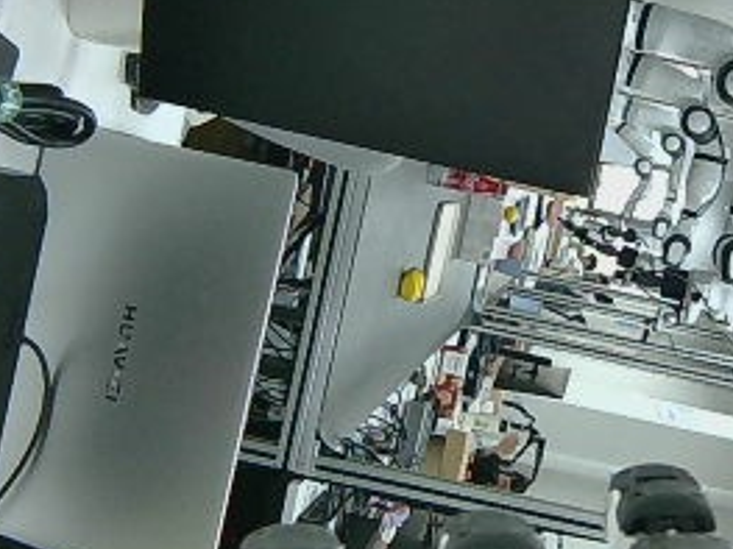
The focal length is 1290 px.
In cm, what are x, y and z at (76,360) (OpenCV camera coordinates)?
(-21.3, 6.4, 101.3)

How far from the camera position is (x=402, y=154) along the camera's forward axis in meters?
0.833

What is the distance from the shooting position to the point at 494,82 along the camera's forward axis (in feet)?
2.614

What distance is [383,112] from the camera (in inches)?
32.65

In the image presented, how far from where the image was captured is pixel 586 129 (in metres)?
0.783

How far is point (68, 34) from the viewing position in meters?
1.025

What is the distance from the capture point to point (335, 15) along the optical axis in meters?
0.825

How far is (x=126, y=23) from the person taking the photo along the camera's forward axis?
3.302 ft

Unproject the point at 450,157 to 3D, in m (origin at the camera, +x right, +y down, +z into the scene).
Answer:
(0.053, -0.074, 0.821)

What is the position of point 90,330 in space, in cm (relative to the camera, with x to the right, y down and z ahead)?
(-20.2, 4.1, 100.5)

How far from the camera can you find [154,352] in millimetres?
991

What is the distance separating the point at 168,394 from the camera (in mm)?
993
